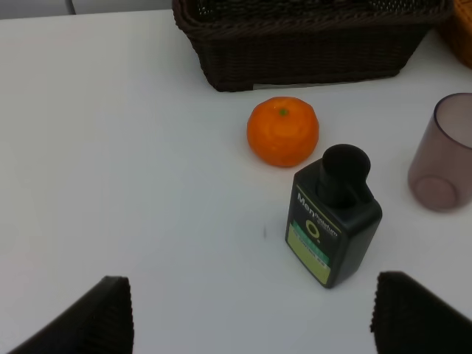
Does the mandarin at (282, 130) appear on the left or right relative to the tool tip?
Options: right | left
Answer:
right
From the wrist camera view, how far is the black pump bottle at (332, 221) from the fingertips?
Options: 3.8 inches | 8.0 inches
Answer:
8.0 inches
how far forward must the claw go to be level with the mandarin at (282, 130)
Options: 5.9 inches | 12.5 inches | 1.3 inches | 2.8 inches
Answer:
12.5 inches
